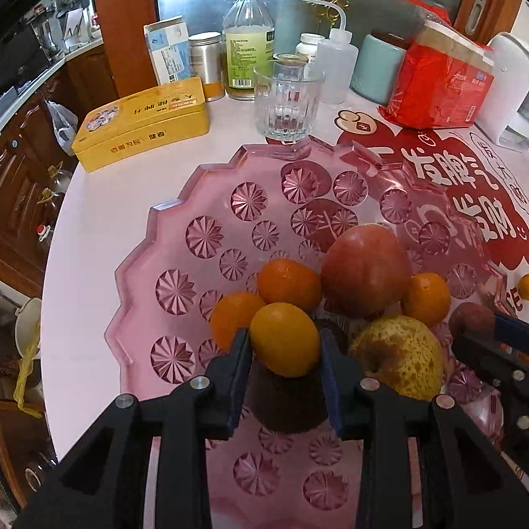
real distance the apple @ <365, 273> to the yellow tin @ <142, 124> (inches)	11.4
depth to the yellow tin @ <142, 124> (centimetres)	23.2
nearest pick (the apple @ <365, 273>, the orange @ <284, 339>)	orange
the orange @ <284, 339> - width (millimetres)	31
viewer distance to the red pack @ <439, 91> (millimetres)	258
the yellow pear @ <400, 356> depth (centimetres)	12.4
